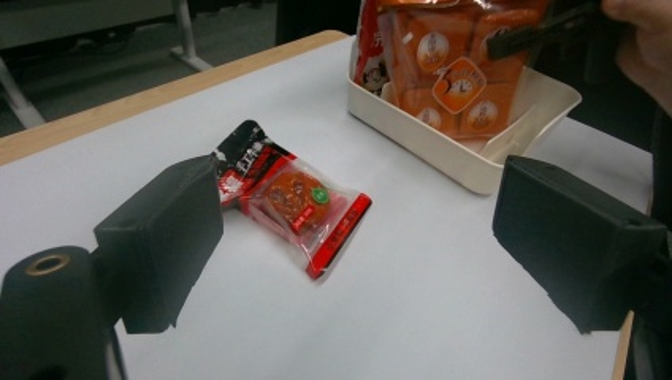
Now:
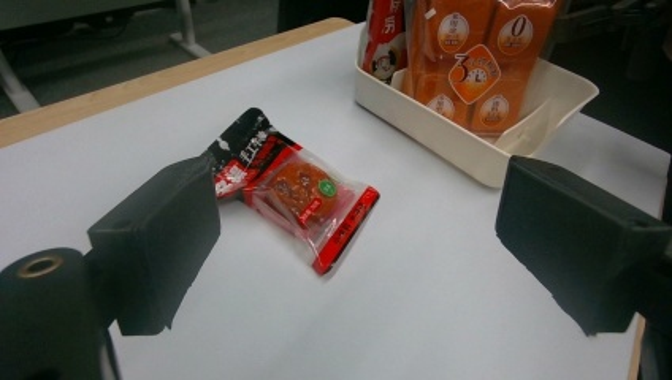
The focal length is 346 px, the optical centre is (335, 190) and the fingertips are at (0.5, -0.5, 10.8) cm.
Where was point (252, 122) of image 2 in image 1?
[248, 134]
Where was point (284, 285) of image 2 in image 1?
[279, 289]
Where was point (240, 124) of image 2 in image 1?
[236, 136]
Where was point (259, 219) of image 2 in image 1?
[254, 226]
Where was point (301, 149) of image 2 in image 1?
[296, 159]
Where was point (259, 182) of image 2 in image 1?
[254, 191]
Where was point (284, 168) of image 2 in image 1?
[278, 177]
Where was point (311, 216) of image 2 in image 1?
[304, 222]
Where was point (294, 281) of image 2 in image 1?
[288, 285]
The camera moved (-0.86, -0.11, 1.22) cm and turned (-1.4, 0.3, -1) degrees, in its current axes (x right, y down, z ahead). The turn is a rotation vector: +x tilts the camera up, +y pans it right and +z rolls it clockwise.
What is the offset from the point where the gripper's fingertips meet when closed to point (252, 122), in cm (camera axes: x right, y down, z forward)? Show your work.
Same point in image 1: (248, 134)
Lens distortion: small
Without the rotation = (248, 134) rotated by (1.4, -0.3, 1) degrees = (247, 124)
Shift in x = 247 - 252 = -5 px, too small to triangulate
Estimated depth ≈ 33.2 cm
Right of the camera = (x - centre x) × depth / focal length = (252 - 335) × 33.2 / 346 = -8.0 cm
Down from the camera = (y - centre y) × depth / focal length = (122 - 190) × 33.2 / 346 = -6.5 cm
From the fingertips = (right, down, depth) - fingertips = (-8.0, -6.5, 33.2) - (0.5, -0.5, 10.8) = (-8.5, -6.0, 22.4) cm
If I closed now, would that point be between the fingertips? no
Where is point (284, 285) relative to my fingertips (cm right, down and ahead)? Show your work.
Same point in image 1: (279, 289)
Lens distortion: small
Without the rotation = (279, 289) rotated by (1.4, -0.3, 1) degrees = (276, 279)
Shift in x = 276 - 284 = -8 px, too small to triangulate
Estimated depth ≈ 25.6 cm
Right of the camera = (x - centre x) × depth / focal length = (284 - 335) × 25.6 / 346 = -3.8 cm
Down from the camera = (y - centre y) × depth / focal length = (285 - 190) × 25.6 / 346 = 7.0 cm
From the fingertips = (right, down, depth) - fingertips = (-3.8, 7.0, 25.6) - (0.5, -0.5, 10.8) = (-4.3, 7.5, 14.8) cm
If I closed now, would that point be between the fingertips? no
